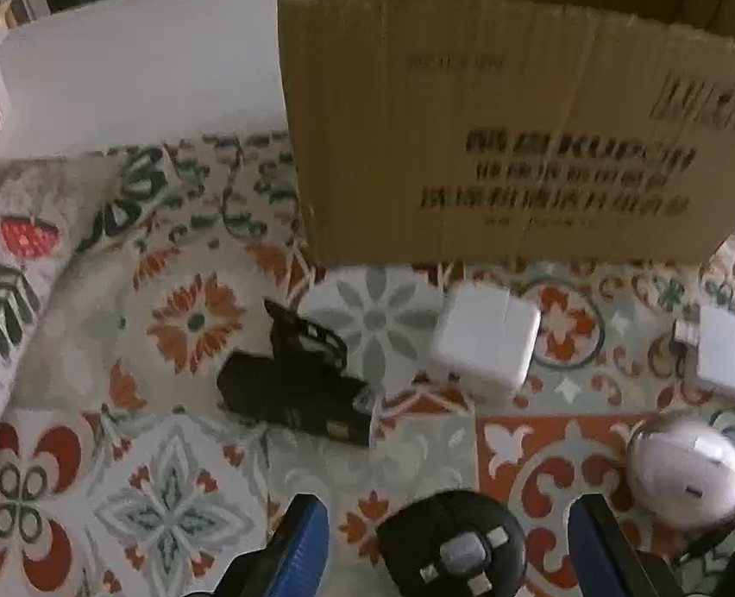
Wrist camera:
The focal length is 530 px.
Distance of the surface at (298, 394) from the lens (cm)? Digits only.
21.3
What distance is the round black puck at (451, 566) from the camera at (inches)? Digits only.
6.8
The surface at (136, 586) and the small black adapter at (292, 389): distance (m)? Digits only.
0.117
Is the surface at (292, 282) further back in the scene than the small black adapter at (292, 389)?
Yes
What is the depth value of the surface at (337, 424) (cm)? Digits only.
21.2
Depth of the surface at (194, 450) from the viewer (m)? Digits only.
0.229
